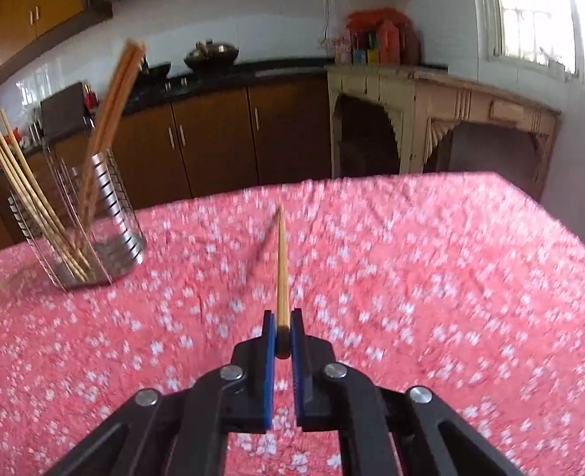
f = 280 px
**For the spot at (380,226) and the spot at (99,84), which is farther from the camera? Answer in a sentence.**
Between the spot at (99,84) and the spot at (380,226), the one that lies farther from the camera is the spot at (99,84).

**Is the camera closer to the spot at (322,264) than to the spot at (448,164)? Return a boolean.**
True

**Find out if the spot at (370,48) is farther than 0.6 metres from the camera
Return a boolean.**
True

